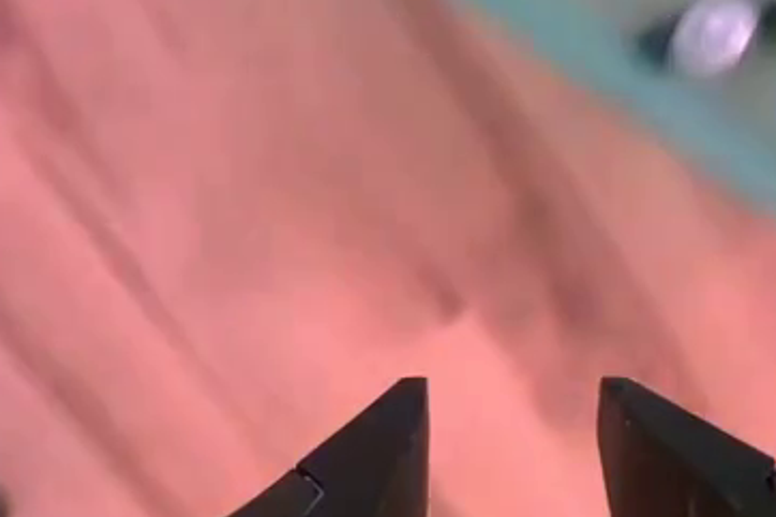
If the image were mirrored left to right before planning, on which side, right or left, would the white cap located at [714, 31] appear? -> left
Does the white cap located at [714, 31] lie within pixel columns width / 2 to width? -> yes
